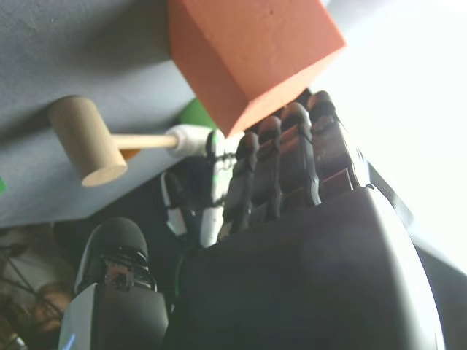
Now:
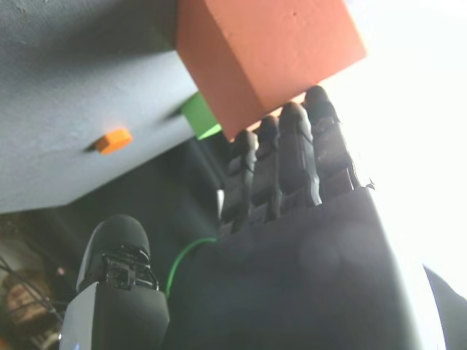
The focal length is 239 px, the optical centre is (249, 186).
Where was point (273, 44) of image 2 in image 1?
[252, 41]
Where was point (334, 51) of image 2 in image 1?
[311, 42]
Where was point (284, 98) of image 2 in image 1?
[267, 88]
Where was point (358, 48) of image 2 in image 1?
[336, 39]
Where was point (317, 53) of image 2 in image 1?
[295, 46]
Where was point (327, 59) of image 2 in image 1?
[305, 50]
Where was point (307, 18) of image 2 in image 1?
[283, 15]
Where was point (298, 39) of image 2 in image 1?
[276, 34]
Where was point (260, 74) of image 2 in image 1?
[241, 67]
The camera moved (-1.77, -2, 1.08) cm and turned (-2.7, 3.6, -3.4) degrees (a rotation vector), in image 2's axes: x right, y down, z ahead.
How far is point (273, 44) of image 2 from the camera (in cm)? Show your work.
Match in image 1: (252, 41)
Lens distortion: small
Without the rotation = (252, 41) rotated by (2.7, -3.6, 3.4) degrees = (246, 25)
Shift in x = 246 − 273 = -27 px
Pixels from centre = 246 − 249 = -3 px
Depth = (focal length × move right − pixels from centre × move ahead) / shift = (239 × (-1.77) − (-3) × 1.08) / (-27) = (-423.03 − (-3.24)) / (-27) = -419.79 / (-27) = 15.5 cm
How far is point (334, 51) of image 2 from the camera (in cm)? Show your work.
Match in image 1: (311, 42)
Lens distortion: small
Without the rotation = (311, 42) rotated by (2.7, -3.6, 3.4) degrees = (306, 32)
Shift in x = 306 − 334 = -28 px
Pixels from centre = 306 − 249 = 57 px
Depth = (focal length × move right − pixels from centre × move ahead) / shift = (239 × (-1.77) − 57 × 1.08) / (-28) = (-423.03 − 61.56) / (-28) = -484.59 / (-28) = 17.3 cm
